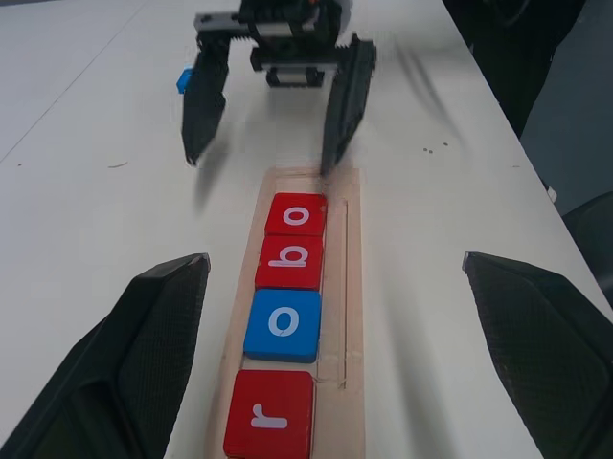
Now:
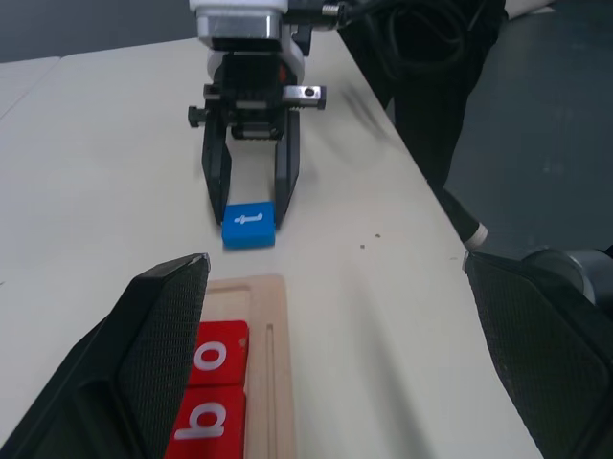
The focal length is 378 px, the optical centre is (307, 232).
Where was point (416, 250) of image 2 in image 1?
[477, 156]
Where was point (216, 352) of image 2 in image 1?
[299, 215]
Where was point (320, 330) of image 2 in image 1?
[385, 211]
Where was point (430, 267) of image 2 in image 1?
[489, 170]
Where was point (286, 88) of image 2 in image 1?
moved
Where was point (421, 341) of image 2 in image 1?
[475, 224]
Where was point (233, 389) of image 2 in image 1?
[312, 240]
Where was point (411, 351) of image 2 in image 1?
[465, 230]
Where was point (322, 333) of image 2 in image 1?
[386, 213]
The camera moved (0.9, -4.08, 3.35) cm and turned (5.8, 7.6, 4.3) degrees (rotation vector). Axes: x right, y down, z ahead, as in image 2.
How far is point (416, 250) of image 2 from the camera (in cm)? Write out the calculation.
Same point in image 1: (477, 156)
Lens distortion: small
Without the rotation = (477, 156) rotated by (-5.8, -7.6, -4.3) degrees = (413, 188)
Shift in y = 188 − 250 = -62 px
Pixels from centre = 188 − 232 = -44 px
Depth = (focal length × move down − pixels from centre × move ahead) ÷ shift = (378 × (-4.08) − (-44) × 3.35) ÷ (-62) = (-1542.24 − (-147.4)) ÷ (-62) = -1394.84 ÷ (-62) = 22.5 cm
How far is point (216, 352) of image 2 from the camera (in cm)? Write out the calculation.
Same point in image 1: (299, 215)
Lens distortion: small
Without the rotation = (299, 215) rotated by (-5.8, -7.6, -4.3) degrees = (249, 256)
Shift in y = 256 − 352 = -96 px
Pixels from centre = 256 − 232 = 24 px
Depth = (focal length × move down − pixels from centre × move ahead) ÷ shift = (378 × (-4.08) − 24 × 3.35) ÷ (-96) = (-1542.24 − 80.4) ÷ (-96) = -1622.64 ÷ (-96) = 16.9 cm
